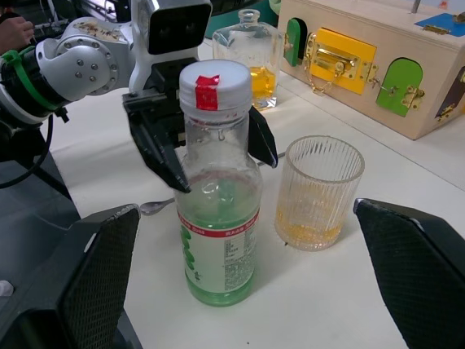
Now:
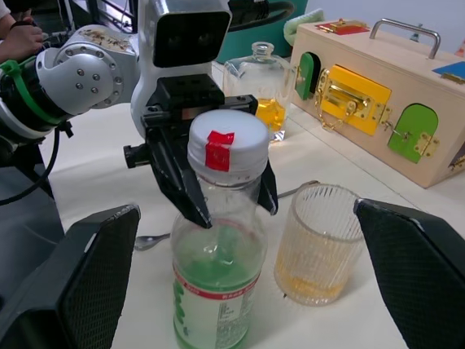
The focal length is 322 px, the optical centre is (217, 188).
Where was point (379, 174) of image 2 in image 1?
[370, 130]
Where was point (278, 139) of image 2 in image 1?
[270, 106]
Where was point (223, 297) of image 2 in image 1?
[226, 234]
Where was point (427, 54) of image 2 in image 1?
[410, 8]
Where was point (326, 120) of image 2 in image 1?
[316, 84]
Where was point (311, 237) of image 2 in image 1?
[305, 183]
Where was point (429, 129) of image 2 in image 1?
[414, 81]
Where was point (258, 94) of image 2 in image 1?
[248, 63]
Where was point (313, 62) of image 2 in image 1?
[299, 28]
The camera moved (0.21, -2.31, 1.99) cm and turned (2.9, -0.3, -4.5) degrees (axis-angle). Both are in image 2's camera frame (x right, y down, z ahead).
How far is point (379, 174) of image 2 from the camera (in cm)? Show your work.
Match in image 1: (370, 130)
Lens distortion: small
With the camera's turn undone = (370, 130) rotated by (-2.9, 0.3, 4.5) degrees = (374, 159)
Disparity in y = 159 - 174 = -15 px
Pixels from centre = 159 - 188 = -29 px
Depth = (focal length * move down - pixels from centre * move ahead) / disparity = (322 * (-2.31) - (-29) * 1.99) / (-15) = (-743.82 - (-57.71)) / (-15) = -686.11 / (-15) = 45.7 cm
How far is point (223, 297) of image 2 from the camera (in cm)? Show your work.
Match in image 1: (226, 234)
Lens distortion: small
With the camera's turn undone = (226, 234) rotated by (-2.9, 0.3, 4.5) degrees = (223, 251)
Disparity in y = 251 - 297 = -46 px
Pixels from centre = 251 - 188 = 63 px
Depth = (focal length * move down - pixels from centre * move ahead) / disparity = (322 * (-2.31) - 63 * 1.99) / (-46) = (-743.82 - 125.37) / (-46) = -869.19 / (-46) = 18.9 cm
